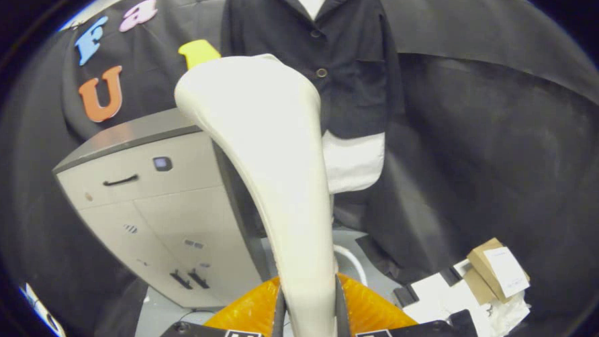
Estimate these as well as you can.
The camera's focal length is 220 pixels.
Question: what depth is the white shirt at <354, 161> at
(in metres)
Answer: 0.48 metres

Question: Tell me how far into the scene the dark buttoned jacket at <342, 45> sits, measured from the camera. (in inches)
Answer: 13 inches

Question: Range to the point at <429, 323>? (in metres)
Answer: 0.05 metres

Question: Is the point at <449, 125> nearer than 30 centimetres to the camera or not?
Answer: no

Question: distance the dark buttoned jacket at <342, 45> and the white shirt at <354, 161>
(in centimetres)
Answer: 29 centimetres

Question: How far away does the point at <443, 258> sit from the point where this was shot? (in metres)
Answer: 0.64 metres

